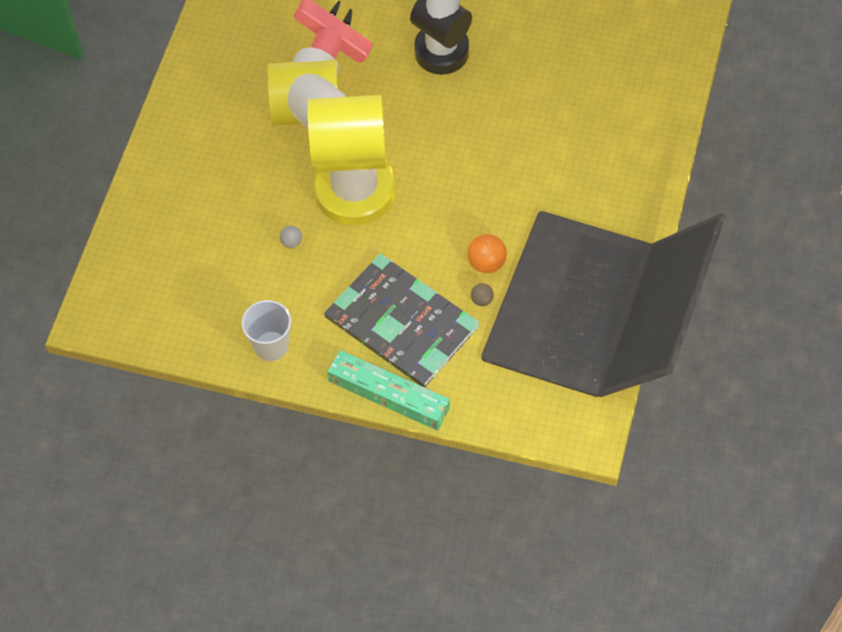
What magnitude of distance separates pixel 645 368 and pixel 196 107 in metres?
0.99

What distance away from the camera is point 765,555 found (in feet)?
12.51

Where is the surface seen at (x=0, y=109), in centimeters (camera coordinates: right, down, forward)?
(-97.7, -47.8, 438.5)

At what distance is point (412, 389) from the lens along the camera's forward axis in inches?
123.56

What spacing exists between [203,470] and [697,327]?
1099 millimetres

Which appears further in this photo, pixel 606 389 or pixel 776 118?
pixel 776 118

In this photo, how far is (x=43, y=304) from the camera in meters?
4.13

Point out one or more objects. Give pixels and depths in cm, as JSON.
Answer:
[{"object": "book", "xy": [402, 320], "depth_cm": 322.7}, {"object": "cup", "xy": [267, 329], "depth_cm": 323.1}]

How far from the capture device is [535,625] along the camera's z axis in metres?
3.75

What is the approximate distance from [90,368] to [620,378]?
4.595ft

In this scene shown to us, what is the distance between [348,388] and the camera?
10.414 ft

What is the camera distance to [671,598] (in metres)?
3.77

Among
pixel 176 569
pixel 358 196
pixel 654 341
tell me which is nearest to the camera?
pixel 654 341

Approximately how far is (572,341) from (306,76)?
64.5 cm

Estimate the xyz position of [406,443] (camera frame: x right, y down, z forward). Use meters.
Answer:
(-0.030, 0.266, 3.953)

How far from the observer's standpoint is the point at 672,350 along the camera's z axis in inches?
118.99

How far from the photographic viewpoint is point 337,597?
12.443ft

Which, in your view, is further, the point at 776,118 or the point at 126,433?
the point at 776,118
